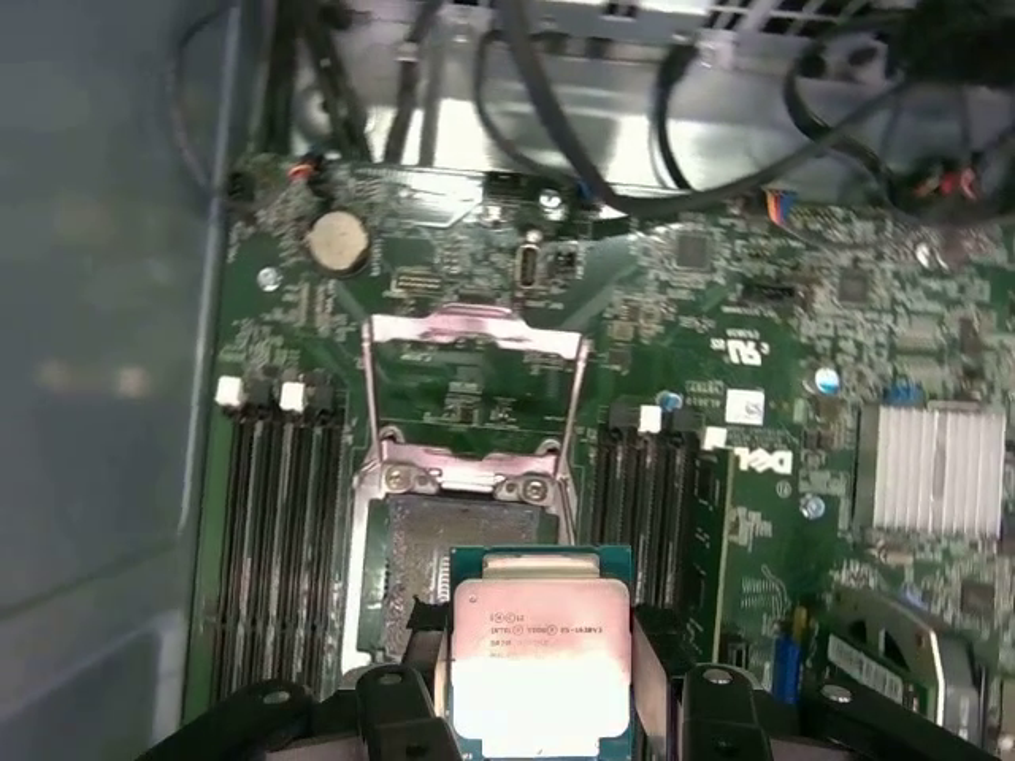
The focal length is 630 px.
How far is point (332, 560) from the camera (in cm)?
21.5
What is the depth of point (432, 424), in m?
0.22
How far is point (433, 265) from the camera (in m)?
0.22
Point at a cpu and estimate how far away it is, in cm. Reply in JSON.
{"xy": [536, 663], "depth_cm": 15.0}
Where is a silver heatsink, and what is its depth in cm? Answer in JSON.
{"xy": [931, 466], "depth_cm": 21.2}
